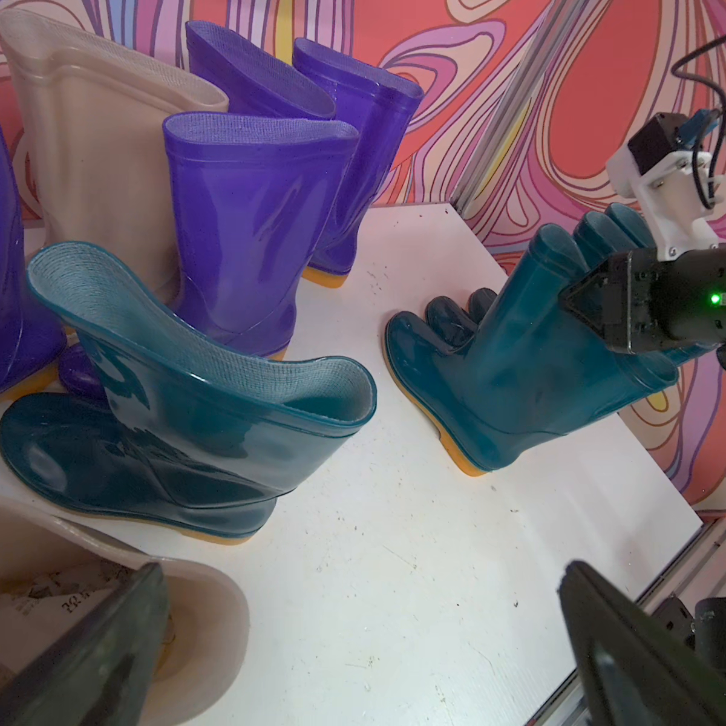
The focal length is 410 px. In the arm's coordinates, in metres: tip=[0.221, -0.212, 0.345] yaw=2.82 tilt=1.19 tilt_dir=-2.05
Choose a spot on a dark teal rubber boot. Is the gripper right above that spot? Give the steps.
Dark teal rubber boot: pixel (532, 379)
Where the gripper would land: (225, 680)
Offset right in the picture: about 0.251 m
Offset up in the picture: about 0.232 m
Picture right, in the arm's axes = (cos(yaw), sin(yaw)) = (cos(2.82), sin(2.82)) = (-0.949, 0.316)
Picture up, in the arm's axes = (-sin(yaw), cos(yaw)) = (-0.316, -0.949)
Move = offset right * picture right + offset up * picture up = 0.251 * (-0.949, 0.316) + 0.232 * (-0.316, -0.949) = (-0.312, -0.141) m
Goal = tip + move = (0.221, -0.212) + (-0.312, -0.141) = (-0.091, -0.353) m
Length of the move = sqrt((-0.312)^2 + (-0.141)^2) = 0.342 m
Lined up (within 0.02 m)? 0.342 >= 0.02, so no
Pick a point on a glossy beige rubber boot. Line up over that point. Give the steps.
Glossy beige rubber boot: pixel (101, 94)
Where the gripper would land: (225, 680)
Offset right in the picture: about -0.182 m
Offset up in the picture: about 0.322 m
Picture right, in the arm's axes = (cos(yaw), sin(yaw)) = (cos(2.82), sin(2.82)) = (-0.949, 0.316)
Picture up, in the arm's axes = (-sin(yaw), cos(yaw)) = (-0.316, -0.949)
Move = offset right * picture right + offset up * picture up = -0.182 * (-0.949, 0.316) + 0.322 * (-0.316, -0.949) = (0.071, -0.363) m
Goal = tip + move = (0.221, -0.212) + (0.071, -0.363) = (0.292, -0.575) m
Length of the move = sqrt(0.071^2 + (-0.363)^2) = 0.370 m
Lined up before moving (within 0.02 m)? 0.370 >= 0.02, so no
